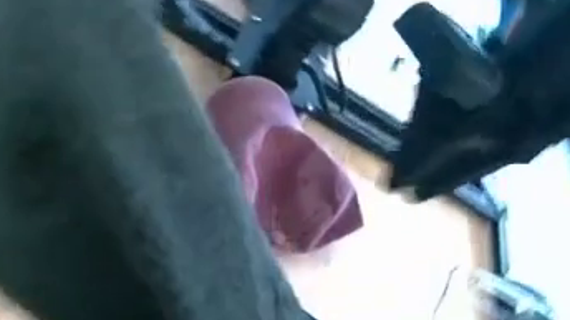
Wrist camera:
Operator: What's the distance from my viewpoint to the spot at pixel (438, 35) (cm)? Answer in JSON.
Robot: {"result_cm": 27.1}
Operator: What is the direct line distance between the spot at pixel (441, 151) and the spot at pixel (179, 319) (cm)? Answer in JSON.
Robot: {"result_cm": 29.7}
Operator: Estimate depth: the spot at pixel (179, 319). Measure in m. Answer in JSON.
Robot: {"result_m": 0.069}
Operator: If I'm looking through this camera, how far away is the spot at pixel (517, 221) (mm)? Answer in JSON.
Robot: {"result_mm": 806}
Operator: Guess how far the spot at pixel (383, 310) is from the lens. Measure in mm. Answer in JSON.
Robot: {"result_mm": 589}
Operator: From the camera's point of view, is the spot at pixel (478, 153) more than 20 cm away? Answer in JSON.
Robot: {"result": true}
